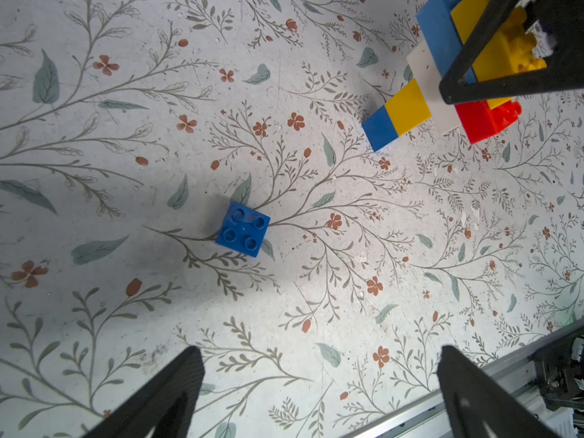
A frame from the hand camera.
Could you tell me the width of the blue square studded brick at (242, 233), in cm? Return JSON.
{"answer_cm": 3.1}
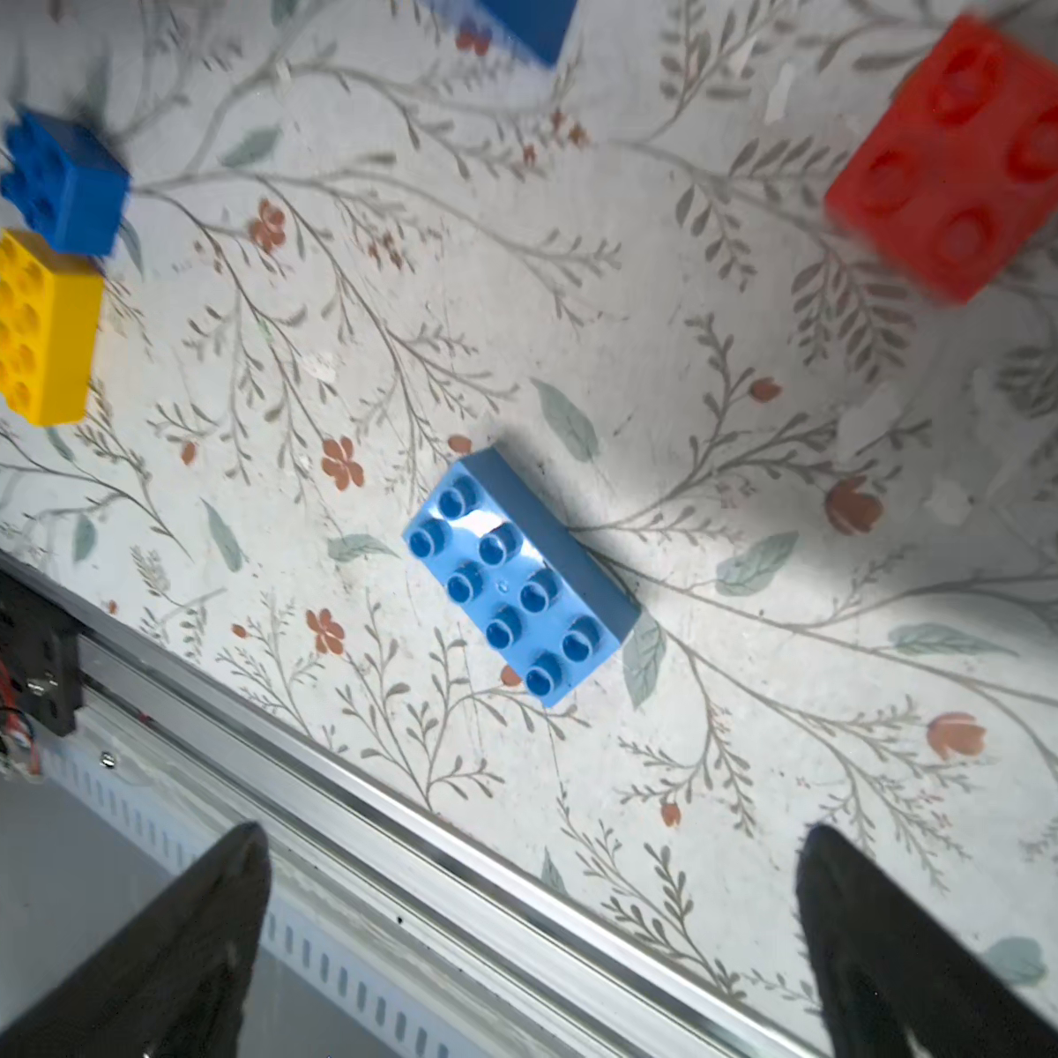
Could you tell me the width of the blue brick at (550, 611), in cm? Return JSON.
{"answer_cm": 3.5}
